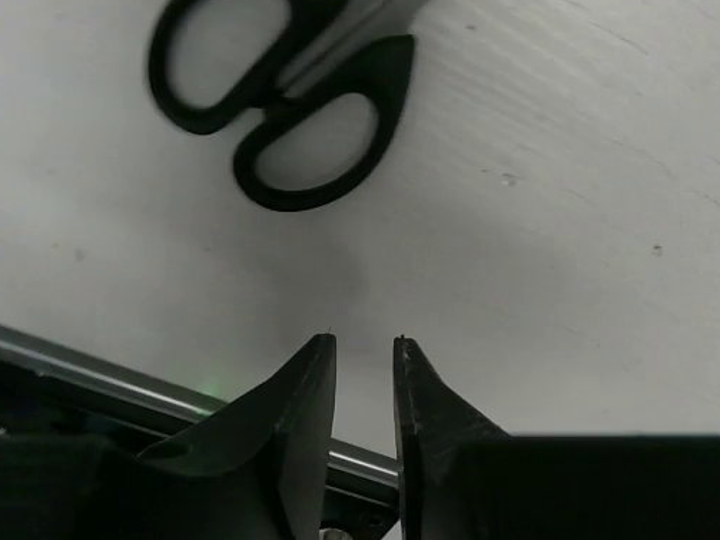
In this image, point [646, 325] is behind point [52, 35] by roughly 3.6 centimetres.
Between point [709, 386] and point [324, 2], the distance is 18.6 centimetres.
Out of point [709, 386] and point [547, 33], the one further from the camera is point [709, 386].
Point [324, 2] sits 13.5 centimetres from the camera.
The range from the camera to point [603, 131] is 15.1 centimetres.
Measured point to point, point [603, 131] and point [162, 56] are 11.8 centimetres apart.
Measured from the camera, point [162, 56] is 14.6 centimetres away.
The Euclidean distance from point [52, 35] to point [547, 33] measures 12.7 centimetres.
